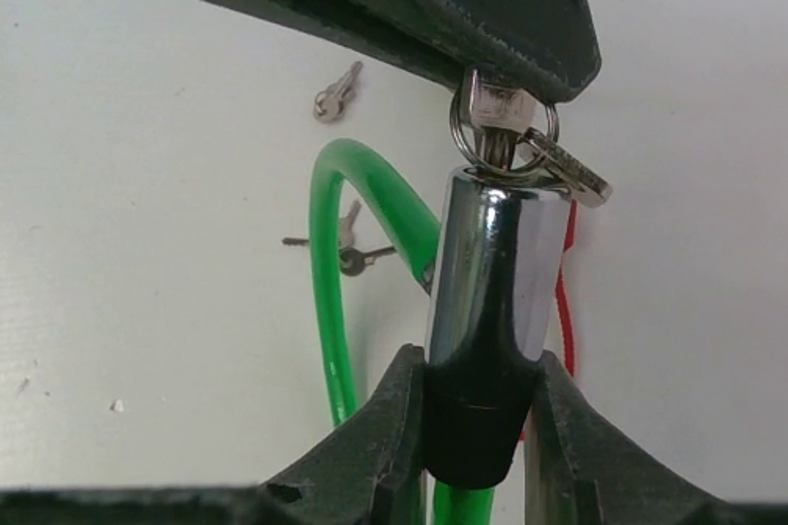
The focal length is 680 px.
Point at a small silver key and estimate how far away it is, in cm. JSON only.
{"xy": [588, 185], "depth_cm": 11.6}
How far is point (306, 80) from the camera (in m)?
0.385
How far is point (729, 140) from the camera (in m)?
0.455
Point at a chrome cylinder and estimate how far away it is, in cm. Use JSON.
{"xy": [505, 220], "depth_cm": 10.9}
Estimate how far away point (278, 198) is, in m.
0.355
